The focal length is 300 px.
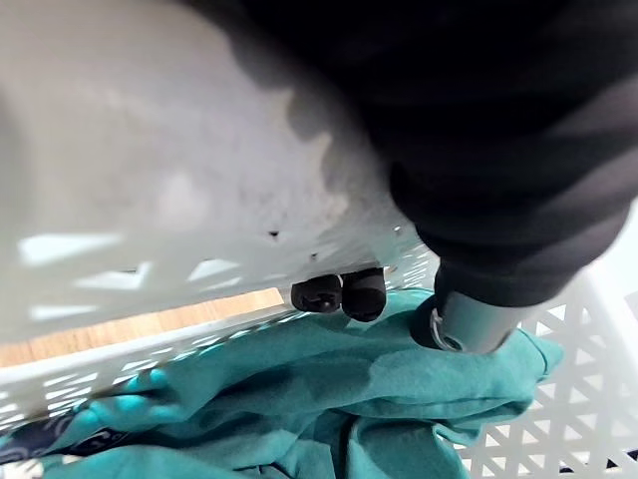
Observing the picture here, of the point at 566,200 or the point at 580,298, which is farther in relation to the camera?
the point at 580,298

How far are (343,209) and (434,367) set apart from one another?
0.387 feet

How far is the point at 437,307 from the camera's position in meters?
0.106

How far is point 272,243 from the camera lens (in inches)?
3.08

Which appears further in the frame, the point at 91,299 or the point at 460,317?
the point at 460,317

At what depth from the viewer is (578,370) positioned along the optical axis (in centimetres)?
16.5

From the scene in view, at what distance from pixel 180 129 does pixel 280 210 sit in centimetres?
2.7

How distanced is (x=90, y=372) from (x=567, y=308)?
236 mm

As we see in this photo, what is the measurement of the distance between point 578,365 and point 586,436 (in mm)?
41

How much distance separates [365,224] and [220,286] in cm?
4.6

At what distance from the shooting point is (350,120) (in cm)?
6.1

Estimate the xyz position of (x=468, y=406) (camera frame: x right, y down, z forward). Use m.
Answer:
(0.071, 0.078, 0.149)

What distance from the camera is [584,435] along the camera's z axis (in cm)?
16.6

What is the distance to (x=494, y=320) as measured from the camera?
88mm

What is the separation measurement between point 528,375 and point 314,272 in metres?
0.133

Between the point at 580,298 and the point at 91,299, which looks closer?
the point at 91,299

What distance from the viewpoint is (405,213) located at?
7.5 centimetres

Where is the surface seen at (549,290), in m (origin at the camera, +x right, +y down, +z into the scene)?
(0.054, 0.010, 0.072)

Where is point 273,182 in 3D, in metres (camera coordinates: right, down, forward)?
(-0.010, -0.013, 0.058)

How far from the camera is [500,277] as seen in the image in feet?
0.225

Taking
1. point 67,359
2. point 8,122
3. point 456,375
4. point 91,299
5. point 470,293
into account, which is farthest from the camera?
point 456,375

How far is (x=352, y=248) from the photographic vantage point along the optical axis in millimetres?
102

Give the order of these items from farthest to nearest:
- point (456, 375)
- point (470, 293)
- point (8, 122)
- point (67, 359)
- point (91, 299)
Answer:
point (456, 375) > point (67, 359) > point (470, 293) > point (91, 299) > point (8, 122)
